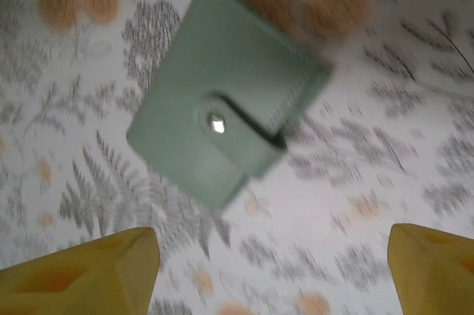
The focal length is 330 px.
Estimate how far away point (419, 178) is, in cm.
15.0
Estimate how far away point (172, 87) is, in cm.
17.0
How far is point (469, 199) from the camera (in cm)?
14.3
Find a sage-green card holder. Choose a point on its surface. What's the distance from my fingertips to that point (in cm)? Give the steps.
Where the fingertips would meet: pixel (273, 240), depth ≈ 9.3 cm
Sage-green card holder: pixel (232, 81), depth ≈ 15.6 cm
Forward = object depth − fingertip depth = 15.6 − 9.3 = 6.3 cm
Right of the fingertips ≈ -1.9 cm
Down from the fingertips ≈ -5.2 cm
Total distance = √(forward² + right² + down²) = √(6.3² + (-1.9)² + (-5.2)²) = 8.4 cm
